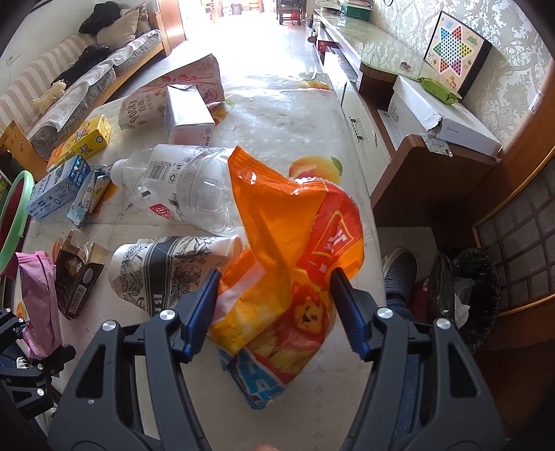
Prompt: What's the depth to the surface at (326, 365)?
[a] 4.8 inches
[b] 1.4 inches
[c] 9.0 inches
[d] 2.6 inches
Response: a

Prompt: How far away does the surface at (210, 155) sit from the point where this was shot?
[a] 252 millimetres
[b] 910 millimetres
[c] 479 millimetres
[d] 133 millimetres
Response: d

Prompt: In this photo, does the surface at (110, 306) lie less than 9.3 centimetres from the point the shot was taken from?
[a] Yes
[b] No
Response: b

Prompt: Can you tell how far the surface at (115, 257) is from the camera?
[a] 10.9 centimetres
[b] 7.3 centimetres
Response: a

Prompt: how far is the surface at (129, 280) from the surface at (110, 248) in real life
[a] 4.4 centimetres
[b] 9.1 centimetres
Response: b

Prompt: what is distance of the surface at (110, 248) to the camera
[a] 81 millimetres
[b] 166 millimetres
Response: b

